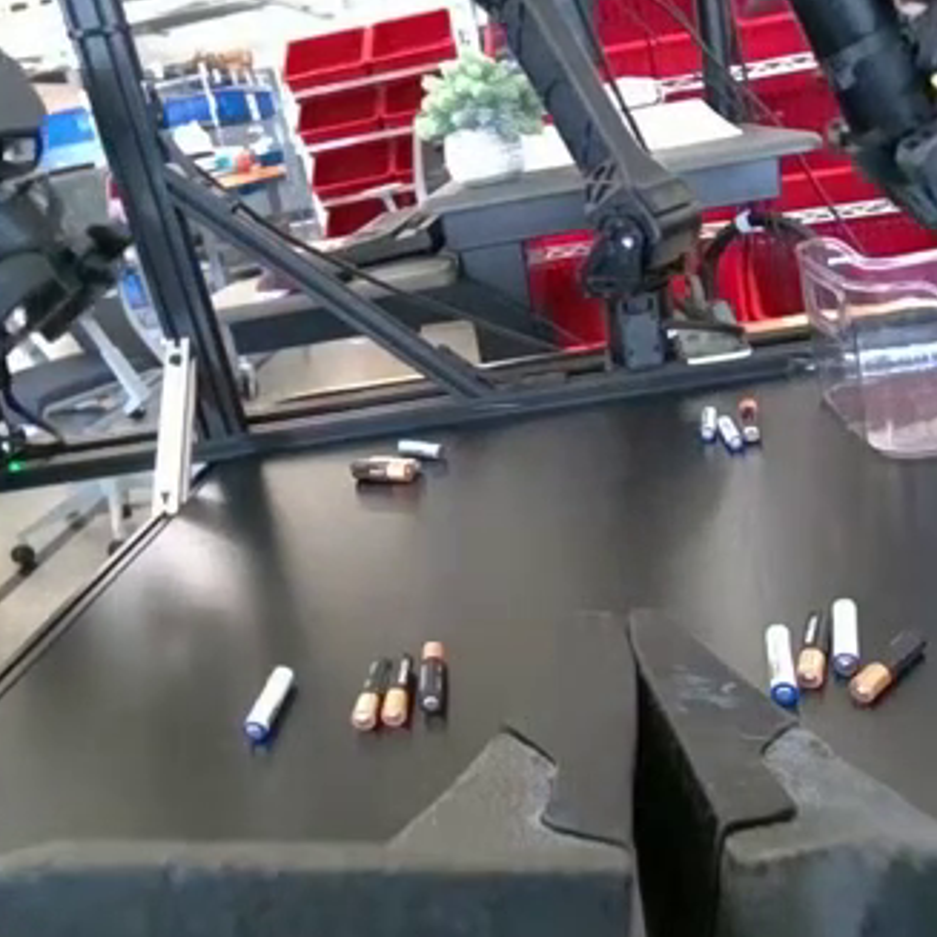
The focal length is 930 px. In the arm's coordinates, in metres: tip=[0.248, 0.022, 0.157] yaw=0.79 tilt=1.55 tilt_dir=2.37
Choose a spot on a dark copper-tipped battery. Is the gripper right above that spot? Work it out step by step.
Dark copper-tipped battery: at (904, 654)
Going straight down, the gripper lands: below the image
Gap right in the image ≈ 0.112 m
Gap up in the image ≈ 0.222 m
Image right, in the arm's axes = (cos(yaw), sin(yaw)) = (cos(0.79), sin(0.79)) = (0.704, 0.710)
Image up, in the arm's axes = (-sin(yaw), cos(yaw)) = (-0.710, 0.704)
Move = gap right × image right + gap up × image up = 0.112 × (0.704, 0.710) + 0.222 × (-0.710, 0.704) = (-0.079, 0.236) m
Target = tip + move = (0.248, 0.022) + (-0.079, 0.236) = (0.169, 0.258) m
Distance to move = √((-0.079)² + 0.236²) = 0.249 m
Lined up (within 0.02 m)? 0.249 ≥ 0.02, so no
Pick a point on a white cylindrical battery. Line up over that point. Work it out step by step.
White cylindrical battery: at (777, 646)
Going straight down, the gripper lands: below the image
Gap right in the image ≈ 0.068 m
Gap up in the image ≈ 0.243 m
Image right, in the arm's axes = (cos(yaw), sin(yaw)) = (cos(0.79), sin(0.79)) = (0.704, 0.710)
Image up, in the arm's axes = (-sin(yaw), cos(yaw)) = (-0.710, 0.704)
Move = gap right × image right + gap up × image up = 0.068 × (0.704, 0.710) + 0.243 × (-0.710, 0.704) = (-0.125, 0.219) m
Target = tip + move = (0.248, 0.022) + (-0.125, 0.219) = (0.123, 0.241) m
Distance to move = √((-0.125)² + 0.219²) = 0.252 m
Lined up before the move (within 0.02 m)? 0.252 ≥ 0.02, so no
